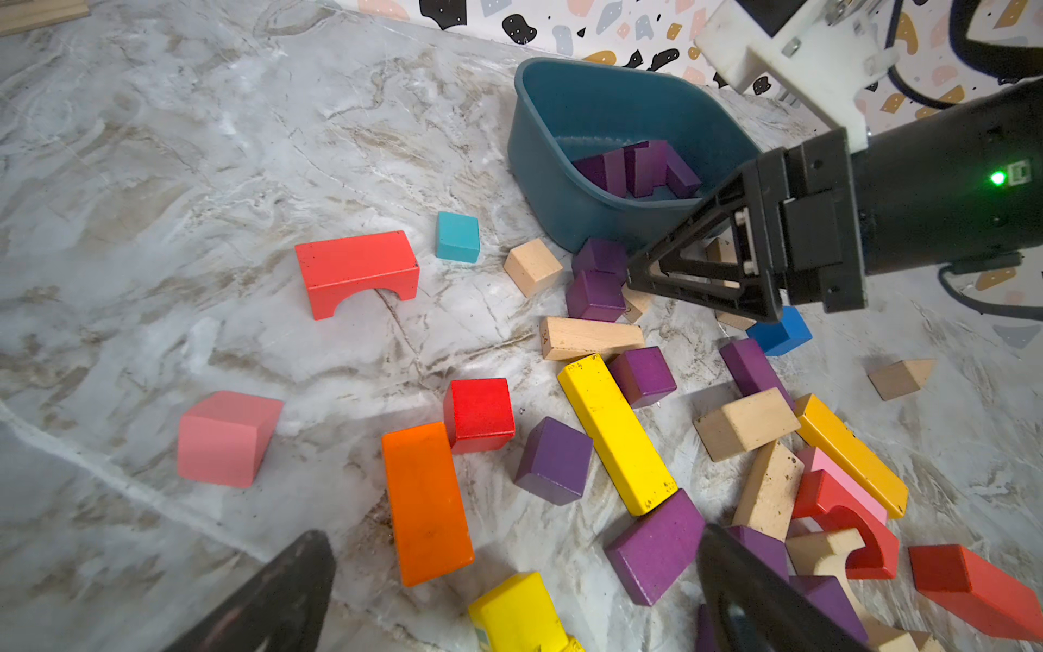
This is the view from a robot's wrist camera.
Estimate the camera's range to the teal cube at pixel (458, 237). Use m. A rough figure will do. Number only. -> 0.24
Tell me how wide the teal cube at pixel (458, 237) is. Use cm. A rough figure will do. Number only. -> 3
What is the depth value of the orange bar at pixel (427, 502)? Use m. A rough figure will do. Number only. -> 0.16
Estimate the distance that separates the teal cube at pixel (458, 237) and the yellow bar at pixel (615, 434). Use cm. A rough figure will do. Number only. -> 15
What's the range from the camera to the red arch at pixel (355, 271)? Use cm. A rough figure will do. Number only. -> 19
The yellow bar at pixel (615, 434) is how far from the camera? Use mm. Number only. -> 213
